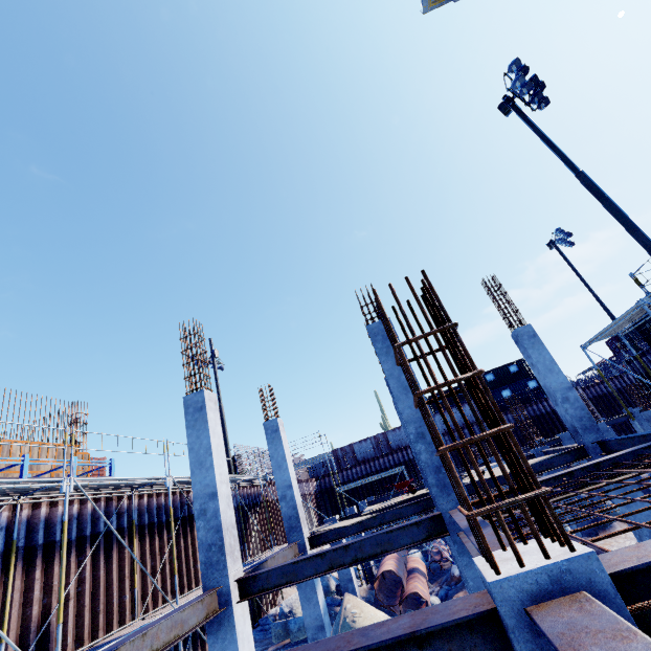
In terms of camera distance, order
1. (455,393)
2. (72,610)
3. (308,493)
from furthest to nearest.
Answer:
1. (308,493)
2. (72,610)
3. (455,393)

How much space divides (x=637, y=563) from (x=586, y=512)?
7.18 feet

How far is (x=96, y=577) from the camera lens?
10223 millimetres

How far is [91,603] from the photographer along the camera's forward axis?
988cm

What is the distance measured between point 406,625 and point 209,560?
6371 mm

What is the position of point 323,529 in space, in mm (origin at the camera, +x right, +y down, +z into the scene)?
(-54, 7376, 12047)

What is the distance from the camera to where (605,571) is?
5.84 ft

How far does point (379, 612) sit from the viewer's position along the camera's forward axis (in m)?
7.69

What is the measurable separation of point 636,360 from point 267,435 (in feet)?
89.4

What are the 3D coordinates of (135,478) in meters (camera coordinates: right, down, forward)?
(-6.16, 5.01, 10.89)

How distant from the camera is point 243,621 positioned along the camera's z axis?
6.62 m

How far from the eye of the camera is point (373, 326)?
26.5ft

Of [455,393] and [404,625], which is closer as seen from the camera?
[404,625]

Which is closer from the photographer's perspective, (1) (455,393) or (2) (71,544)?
(1) (455,393)

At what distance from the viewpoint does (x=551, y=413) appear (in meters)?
32.1

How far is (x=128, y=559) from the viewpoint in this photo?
37.8ft

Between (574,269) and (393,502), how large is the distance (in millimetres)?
26618

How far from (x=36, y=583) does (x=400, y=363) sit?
38.5 ft

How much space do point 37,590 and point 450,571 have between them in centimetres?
1862

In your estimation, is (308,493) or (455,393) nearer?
(455,393)

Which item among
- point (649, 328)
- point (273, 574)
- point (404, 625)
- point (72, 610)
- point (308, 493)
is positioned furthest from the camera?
point (308, 493)

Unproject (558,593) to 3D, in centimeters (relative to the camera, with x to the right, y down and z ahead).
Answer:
(126, 145, 179)

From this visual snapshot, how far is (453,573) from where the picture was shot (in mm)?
18161
